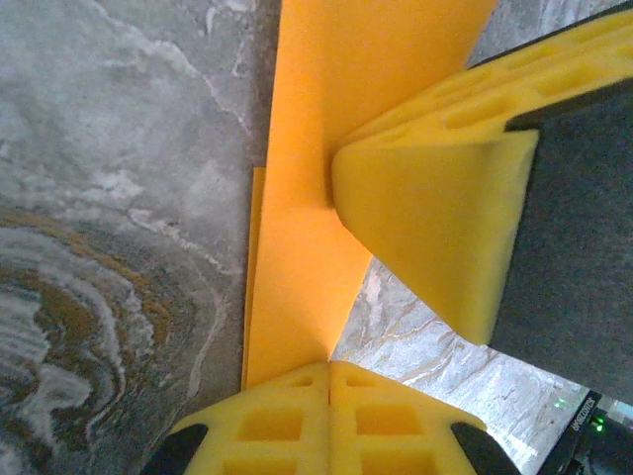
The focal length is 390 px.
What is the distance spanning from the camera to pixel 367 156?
6.6 cm

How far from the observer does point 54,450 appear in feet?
0.193

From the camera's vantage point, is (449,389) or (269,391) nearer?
(269,391)

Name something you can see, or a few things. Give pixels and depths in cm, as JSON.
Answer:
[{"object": "counter", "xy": [120, 198], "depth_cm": 5.6}]

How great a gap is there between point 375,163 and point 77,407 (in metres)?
0.061

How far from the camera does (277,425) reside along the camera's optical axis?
0.071m

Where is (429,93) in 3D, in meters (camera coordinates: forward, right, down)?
(0.081, 0.023, -0.030)

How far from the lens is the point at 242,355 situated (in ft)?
0.257

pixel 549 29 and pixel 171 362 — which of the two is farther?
pixel 549 29

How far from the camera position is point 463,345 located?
147 millimetres

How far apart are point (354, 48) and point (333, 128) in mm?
15

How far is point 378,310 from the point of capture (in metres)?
0.105

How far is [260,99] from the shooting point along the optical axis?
0.066 metres

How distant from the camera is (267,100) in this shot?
6.7 cm

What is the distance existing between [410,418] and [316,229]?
0.039 meters

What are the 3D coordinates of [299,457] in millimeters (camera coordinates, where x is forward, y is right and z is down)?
(55, -3, 31)

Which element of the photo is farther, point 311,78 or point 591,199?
point 311,78
